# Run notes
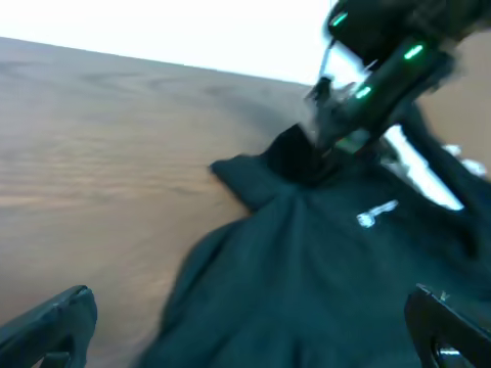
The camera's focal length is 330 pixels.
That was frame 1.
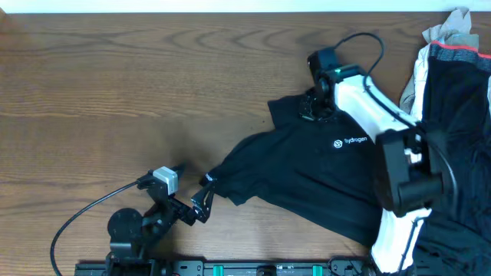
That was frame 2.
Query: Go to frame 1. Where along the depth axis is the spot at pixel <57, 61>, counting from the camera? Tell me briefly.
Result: The spot at pixel <57, 61> sits about 48.2 cm away.
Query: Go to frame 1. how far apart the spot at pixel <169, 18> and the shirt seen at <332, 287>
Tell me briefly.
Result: It's about 52.0 cm.
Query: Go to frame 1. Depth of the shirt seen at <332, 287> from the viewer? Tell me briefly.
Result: I'd say 33.9 cm.
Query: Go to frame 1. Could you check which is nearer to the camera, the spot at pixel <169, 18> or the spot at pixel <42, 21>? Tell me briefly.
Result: Going with the spot at pixel <42, 21>.
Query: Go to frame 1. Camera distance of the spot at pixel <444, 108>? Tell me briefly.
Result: Approximately 86.9 cm.
